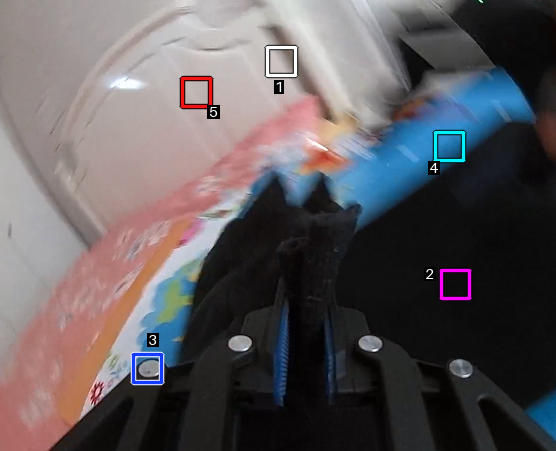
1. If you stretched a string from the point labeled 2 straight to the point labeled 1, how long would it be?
approximately 0.862 metres
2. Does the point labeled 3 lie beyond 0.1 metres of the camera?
no
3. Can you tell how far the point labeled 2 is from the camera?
approximately 0.172 metres
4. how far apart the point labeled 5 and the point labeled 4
approximately 0.885 metres
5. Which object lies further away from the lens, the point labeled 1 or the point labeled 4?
the point labeled 1
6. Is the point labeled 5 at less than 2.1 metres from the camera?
yes
